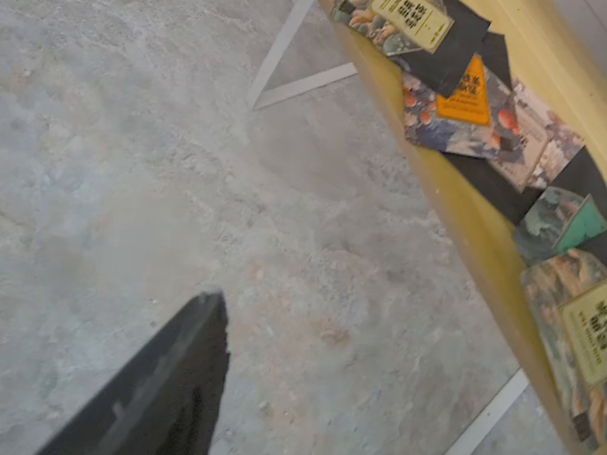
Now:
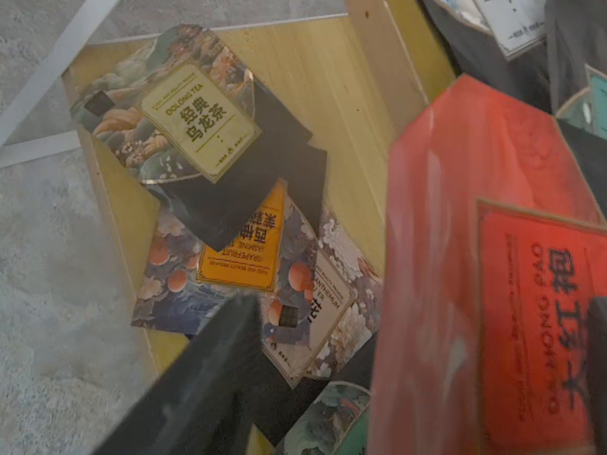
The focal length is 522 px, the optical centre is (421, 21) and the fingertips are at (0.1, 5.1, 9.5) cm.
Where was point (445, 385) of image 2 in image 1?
out of view
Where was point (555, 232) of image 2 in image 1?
out of view
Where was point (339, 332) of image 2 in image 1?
[546, 158]
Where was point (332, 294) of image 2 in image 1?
[534, 133]
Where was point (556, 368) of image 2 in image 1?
out of view
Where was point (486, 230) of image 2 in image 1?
out of view
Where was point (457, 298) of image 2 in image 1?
out of view
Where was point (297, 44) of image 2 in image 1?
out of view
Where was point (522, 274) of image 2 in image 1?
out of view
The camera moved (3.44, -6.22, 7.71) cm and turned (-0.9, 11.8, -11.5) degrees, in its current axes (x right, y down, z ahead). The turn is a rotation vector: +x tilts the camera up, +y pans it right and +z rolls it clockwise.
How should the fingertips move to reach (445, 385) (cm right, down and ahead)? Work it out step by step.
In image 1: out of view, so can't triangulate
Depth by eye ≈ 8.0 cm
Right of the camera ≈ 0.4 cm
Down from the camera ≈ 5.2 cm
From the fingertips = (right, down, depth) - fingertips = (0.4, 5.2, 8.0) - (0.1, 5.1, 9.5) = (0.3, 0.1, -1.5) cm
Between the fingers? yes
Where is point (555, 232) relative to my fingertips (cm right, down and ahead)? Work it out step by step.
In image 1: out of view, so can't triangulate
Depth by eye ≈ 10.8 cm
Right of the camera ≈ 2.8 cm
Down from the camera ≈ 4.1 cm
From the fingertips = (right, down, depth) - fingertips = (2.8, 4.1, 10.8) - (0.1, 5.1, 9.5) = (2.7, -1.0, 1.3) cm
Between the fingers? no
